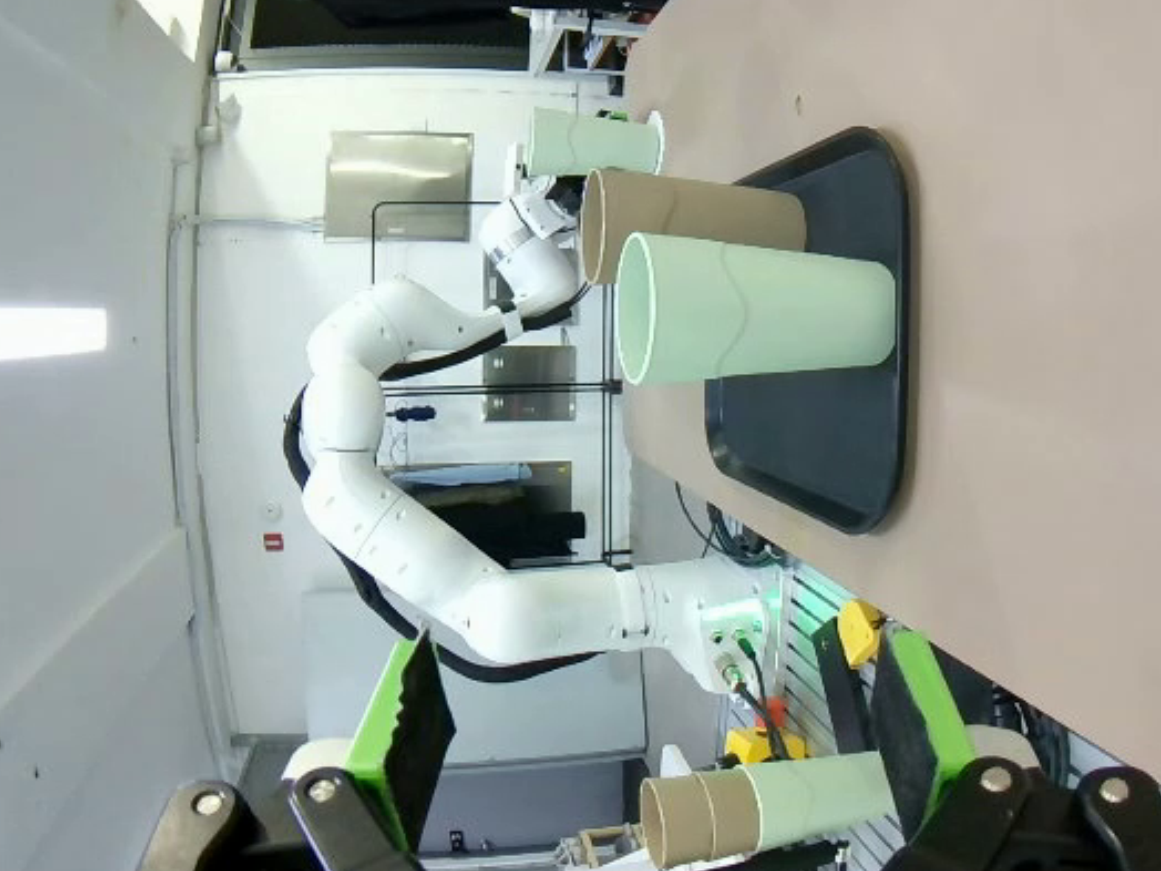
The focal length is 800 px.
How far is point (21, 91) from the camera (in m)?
1.88
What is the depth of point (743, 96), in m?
0.70
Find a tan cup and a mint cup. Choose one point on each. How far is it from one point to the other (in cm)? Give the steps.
Tan cup: pixel (625, 202), depth ≈ 53.8 cm
Mint cup: pixel (710, 309), depth ≈ 42.4 cm
Gap across the image ≈ 10.3 cm
Depth gap = 53.8 - 42.4 = 11.4 cm
Total distance = sqrt(gap across the image^2 + depth gap^2) = sqrt(10.3^2 + 11.4^2) = 15.4 cm
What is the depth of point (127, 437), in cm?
305.7
